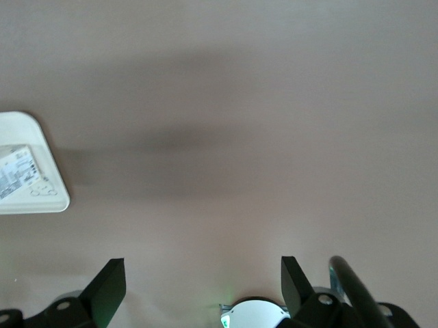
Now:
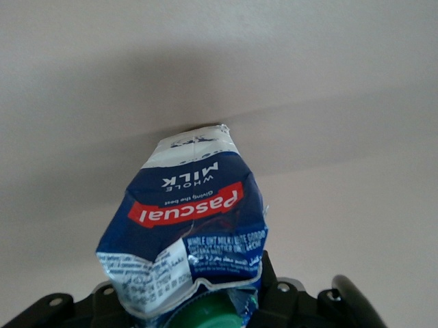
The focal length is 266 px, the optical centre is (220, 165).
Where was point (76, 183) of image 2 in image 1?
[228, 89]
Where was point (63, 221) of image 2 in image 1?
[207, 120]
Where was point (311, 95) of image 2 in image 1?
[426, 36]
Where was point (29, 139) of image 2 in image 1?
[205, 49]
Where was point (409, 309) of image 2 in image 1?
out of view
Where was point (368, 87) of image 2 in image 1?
out of view
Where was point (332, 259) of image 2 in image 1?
[406, 186]
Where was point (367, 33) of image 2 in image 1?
out of view
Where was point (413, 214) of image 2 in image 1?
out of view
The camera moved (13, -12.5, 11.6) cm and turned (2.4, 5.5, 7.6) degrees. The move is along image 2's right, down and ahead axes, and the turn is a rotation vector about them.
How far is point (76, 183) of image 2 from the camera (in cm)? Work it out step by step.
Same point in image 1: (228, 89)
Lens distortion: small
Without the rotation = (228, 89) rotated by (-2.4, -5.5, -7.6) degrees = (193, 102)
Disparity in x = 193 - 76 = 117 px
Pixels from centre = 193 - 220 = -27 px
Depth = (focal length * move right - pixels from centre * move ahead) / disparity = (266 * 13 - (-27) * 11.6) / 117 = (3458 - (-313.2)) / 117 = 3771.2 / 117 = 32.2 cm
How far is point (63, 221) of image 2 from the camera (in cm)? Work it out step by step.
Same point in image 1: (207, 120)
Lens distortion: small
Without the rotation = (207, 120) rotated by (-2.4, -5.5, -7.6) degrees = (176, 135)
Disparity in x = 176 - 63 = 113 px
Pixels from centre = 176 - 220 = -44 px
Depth = (focal length * move right - pixels from centre * move ahead) / disparity = (266 * 13 - (-44) * 11.6) / 113 = (3458 - (-510.4)) / 113 = 3968.4 / 113 = 35.1 cm
